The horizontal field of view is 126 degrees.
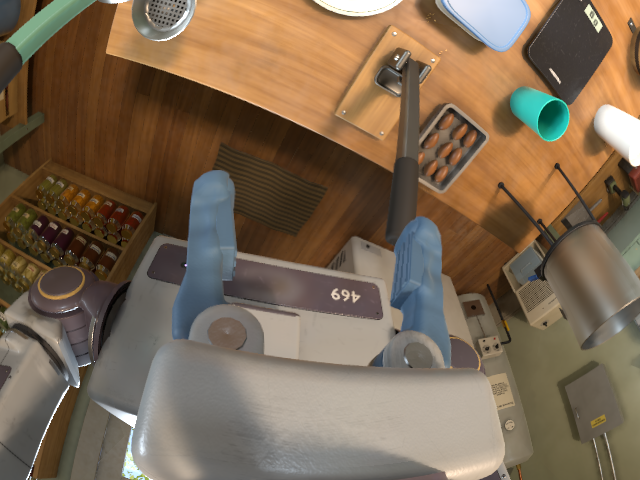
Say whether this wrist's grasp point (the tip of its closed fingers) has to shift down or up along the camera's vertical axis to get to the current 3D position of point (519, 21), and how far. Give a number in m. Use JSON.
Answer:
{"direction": "up", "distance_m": 0.324}

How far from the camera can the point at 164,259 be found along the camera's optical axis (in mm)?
287

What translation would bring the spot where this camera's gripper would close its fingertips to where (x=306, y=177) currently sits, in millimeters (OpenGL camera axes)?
(-72, 321, -1396)

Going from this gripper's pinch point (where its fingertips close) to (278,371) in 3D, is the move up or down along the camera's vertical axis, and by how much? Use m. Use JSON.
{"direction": "down", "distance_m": 0.034}

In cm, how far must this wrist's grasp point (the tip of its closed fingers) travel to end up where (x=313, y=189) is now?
146.1

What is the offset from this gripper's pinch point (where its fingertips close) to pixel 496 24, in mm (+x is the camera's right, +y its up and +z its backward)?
(263, 310, -168)

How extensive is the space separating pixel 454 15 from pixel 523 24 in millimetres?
125

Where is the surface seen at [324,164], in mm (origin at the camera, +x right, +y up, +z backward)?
(23, 391, -1466)

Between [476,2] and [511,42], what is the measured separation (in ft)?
0.279

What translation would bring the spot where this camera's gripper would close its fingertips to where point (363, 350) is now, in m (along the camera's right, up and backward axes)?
(0.043, -0.123, -0.154)

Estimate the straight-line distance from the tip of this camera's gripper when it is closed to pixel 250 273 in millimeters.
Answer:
207

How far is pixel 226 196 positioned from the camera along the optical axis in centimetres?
9.9

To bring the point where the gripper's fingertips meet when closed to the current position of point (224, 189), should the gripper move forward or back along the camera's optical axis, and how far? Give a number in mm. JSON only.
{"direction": "back", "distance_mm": 23}

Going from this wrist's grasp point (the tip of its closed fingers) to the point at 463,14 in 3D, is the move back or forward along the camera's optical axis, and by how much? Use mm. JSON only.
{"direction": "forward", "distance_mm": 168}

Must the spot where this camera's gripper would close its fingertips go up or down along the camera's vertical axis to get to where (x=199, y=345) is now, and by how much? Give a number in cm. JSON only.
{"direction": "down", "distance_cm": 3.0}

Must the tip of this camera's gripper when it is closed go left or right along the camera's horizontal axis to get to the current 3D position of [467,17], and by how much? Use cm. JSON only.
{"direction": "right", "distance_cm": 21.2}

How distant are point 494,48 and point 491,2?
0.246 feet

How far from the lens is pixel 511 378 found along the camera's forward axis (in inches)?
62.92

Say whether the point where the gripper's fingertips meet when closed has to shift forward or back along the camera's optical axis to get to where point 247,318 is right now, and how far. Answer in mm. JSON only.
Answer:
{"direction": "back", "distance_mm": 55}

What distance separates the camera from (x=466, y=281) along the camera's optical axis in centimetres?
211.7
